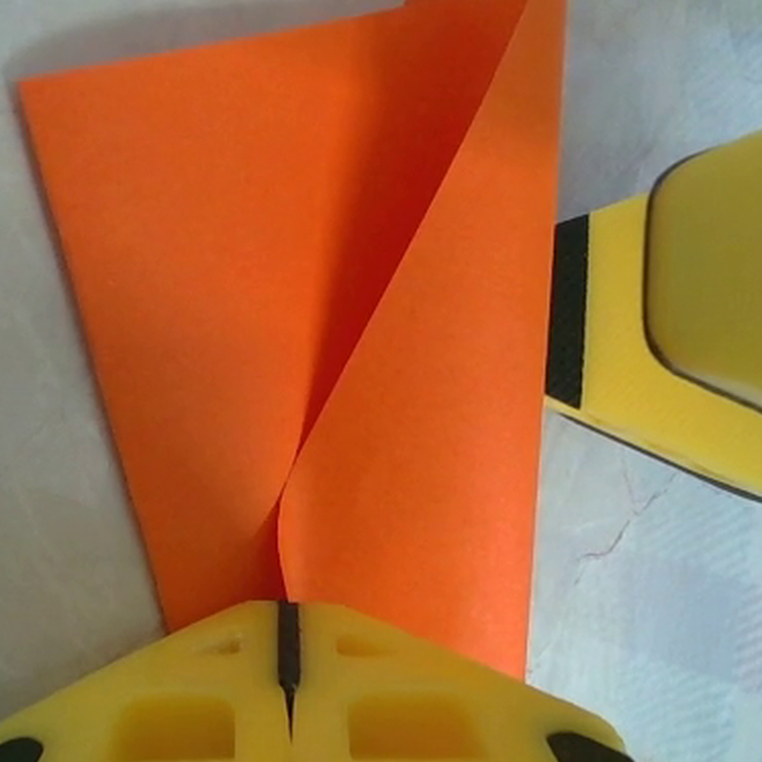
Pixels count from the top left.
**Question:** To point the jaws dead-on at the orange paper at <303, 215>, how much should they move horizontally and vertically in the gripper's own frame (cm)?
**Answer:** 0.1 centimetres to the right / 4.7 centimetres up

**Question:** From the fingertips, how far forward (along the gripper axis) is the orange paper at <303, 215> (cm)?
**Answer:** 1.7 centimetres

